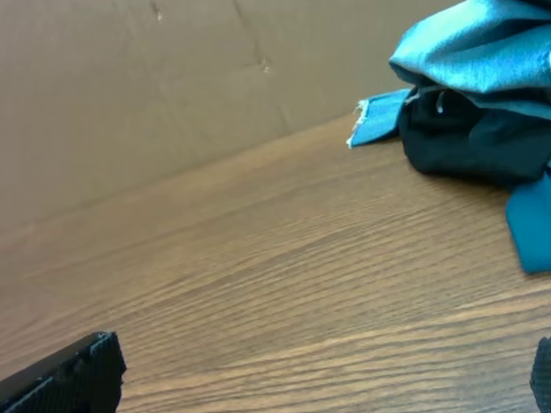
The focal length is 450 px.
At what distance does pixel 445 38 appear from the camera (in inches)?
13.28

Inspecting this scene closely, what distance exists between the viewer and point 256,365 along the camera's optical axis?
32.7 centimetres

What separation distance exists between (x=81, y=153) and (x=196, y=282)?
36.1cm

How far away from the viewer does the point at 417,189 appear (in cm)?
41.1

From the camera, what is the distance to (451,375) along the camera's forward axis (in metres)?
0.25

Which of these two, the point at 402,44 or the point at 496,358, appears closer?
the point at 496,358

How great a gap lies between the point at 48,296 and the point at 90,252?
0.07 m

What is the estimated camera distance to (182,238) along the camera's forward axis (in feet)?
1.72

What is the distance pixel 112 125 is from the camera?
66.3 centimetres

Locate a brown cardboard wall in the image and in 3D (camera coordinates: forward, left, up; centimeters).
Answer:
(99,75), at (62.3, 23.5, 17.7)

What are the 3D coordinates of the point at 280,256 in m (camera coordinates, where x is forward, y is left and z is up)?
(0.419, -0.007, -0.046)

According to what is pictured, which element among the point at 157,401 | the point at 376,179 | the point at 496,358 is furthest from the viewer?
the point at 376,179

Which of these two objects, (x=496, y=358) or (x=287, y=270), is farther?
(x=287, y=270)

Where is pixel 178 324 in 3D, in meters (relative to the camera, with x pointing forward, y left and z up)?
(0.402, 0.083, -0.103)

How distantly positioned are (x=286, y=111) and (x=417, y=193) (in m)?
0.28

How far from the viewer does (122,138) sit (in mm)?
673

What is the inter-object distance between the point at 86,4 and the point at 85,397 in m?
0.60

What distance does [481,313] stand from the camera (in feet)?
0.91
